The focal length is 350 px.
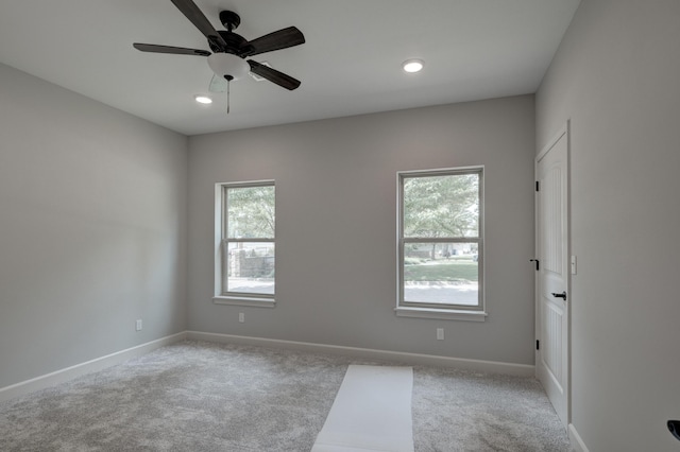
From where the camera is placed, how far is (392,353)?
3729 millimetres

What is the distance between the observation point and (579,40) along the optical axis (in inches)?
83.6

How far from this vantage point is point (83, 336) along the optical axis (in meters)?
3.42

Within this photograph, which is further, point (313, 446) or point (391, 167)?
point (391, 167)

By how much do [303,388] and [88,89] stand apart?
3383 millimetres

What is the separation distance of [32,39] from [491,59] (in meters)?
3.35

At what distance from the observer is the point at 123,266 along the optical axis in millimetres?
3863

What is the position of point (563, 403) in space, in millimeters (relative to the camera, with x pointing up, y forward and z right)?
(-1234, 2443, 1551)

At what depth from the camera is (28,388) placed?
9.71ft

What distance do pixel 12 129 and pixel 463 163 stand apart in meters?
4.00

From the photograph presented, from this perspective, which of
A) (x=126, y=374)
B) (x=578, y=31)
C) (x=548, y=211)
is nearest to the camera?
(x=578, y=31)

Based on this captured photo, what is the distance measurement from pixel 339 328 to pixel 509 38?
123 inches

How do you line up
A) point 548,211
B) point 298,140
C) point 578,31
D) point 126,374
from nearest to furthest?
1. point 578,31
2. point 548,211
3. point 126,374
4. point 298,140

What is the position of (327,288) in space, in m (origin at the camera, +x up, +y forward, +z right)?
(-0.71, 4.02, -0.14)

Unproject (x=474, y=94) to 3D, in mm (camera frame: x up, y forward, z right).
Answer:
(1269, 3406, 1300)

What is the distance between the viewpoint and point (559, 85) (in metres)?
2.54

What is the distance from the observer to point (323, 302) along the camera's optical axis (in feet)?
13.2

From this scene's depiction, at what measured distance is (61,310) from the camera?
3234 mm

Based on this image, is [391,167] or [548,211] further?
[391,167]

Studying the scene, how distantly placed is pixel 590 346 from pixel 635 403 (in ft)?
1.70

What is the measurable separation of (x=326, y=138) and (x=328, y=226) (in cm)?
102

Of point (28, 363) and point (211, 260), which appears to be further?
point (211, 260)

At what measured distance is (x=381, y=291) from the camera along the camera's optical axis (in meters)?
3.80
